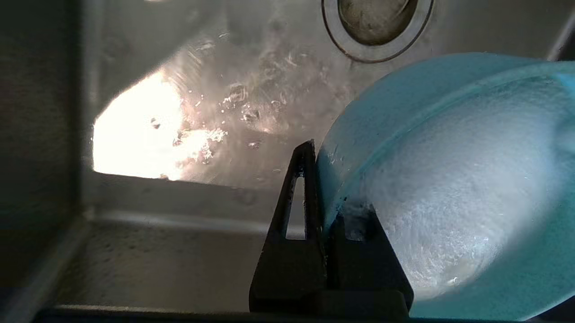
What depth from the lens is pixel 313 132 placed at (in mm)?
312

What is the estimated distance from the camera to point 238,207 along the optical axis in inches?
12.65

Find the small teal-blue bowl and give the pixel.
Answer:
(448,188)

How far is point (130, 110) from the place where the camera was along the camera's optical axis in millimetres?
259

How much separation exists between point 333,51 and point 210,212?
0.209 m

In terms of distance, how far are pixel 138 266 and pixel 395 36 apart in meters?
0.330

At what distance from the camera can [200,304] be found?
23.9 cm

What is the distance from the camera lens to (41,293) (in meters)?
0.212

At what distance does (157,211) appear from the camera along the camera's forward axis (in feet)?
0.982

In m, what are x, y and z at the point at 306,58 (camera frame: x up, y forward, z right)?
(0.103, 0.282, 0.019)

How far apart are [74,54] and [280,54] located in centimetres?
16.8

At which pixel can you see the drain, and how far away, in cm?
(375,22), 28.8 cm

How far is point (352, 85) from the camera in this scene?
0.304 meters

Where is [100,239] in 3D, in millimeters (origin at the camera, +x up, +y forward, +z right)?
(-70, 270, -173)

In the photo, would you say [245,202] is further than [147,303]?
Yes

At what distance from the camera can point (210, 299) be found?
0.804ft

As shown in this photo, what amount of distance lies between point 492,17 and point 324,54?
195 millimetres
